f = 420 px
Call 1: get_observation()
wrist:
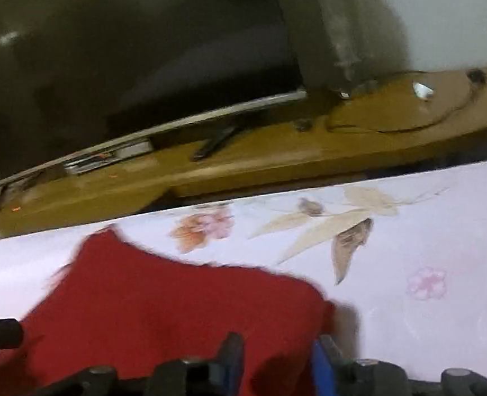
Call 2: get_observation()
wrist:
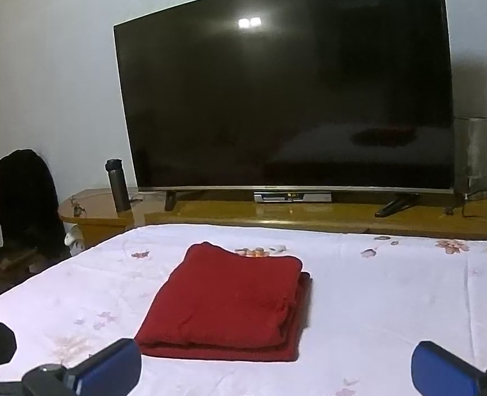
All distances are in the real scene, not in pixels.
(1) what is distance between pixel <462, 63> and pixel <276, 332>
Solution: 1.182 m
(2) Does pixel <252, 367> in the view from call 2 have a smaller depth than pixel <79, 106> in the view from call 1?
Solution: Yes
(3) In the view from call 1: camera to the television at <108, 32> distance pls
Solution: 0.837 m
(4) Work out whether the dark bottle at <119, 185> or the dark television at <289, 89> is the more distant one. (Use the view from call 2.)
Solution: The dark bottle
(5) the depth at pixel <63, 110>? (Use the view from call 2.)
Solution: 2.100 m
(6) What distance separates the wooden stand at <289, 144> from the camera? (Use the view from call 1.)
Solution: 0.752 m
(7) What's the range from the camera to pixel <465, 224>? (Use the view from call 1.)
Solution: 0.270 m
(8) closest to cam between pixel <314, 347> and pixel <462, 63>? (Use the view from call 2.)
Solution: Pixel <314, 347>
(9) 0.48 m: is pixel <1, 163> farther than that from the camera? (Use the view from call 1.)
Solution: Yes
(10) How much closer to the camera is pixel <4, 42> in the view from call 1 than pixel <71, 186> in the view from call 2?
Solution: 1.318 m
